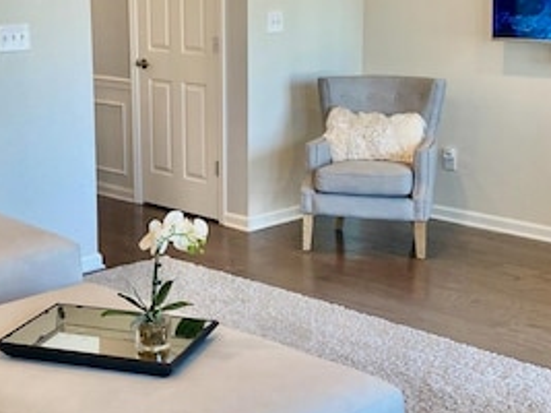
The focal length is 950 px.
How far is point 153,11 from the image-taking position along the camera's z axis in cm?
570

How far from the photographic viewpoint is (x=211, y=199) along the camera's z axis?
5.62 meters

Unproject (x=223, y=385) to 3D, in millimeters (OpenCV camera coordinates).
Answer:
(-116, 393, 2133)

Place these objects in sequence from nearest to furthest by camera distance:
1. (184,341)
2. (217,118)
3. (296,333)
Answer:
(184,341) → (296,333) → (217,118)

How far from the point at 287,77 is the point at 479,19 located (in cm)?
110

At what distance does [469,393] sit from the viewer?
10.8 feet

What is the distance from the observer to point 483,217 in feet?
18.0

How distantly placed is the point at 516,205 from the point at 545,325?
1.45 meters

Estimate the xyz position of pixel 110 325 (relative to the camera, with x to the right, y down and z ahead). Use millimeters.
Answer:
(-428, 306, 2468)

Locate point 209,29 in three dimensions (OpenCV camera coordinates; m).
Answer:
(-0.38, -1.01, 5.37)

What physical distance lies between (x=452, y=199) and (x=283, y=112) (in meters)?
1.11

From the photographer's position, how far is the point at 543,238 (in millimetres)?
5231

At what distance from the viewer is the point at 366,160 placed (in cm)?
500

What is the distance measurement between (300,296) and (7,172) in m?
1.41

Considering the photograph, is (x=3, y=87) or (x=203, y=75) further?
(x=203, y=75)

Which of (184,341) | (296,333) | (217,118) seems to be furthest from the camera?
(217,118)

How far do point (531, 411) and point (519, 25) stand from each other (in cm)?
246

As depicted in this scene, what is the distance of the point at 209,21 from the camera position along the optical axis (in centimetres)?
536

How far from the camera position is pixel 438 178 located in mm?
5653

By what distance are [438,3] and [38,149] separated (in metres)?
2.47

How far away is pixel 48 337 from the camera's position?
2368 millimetres

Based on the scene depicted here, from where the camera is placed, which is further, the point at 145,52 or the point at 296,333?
the point at 145,52

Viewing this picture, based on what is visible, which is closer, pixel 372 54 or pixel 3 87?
pixel 3 87
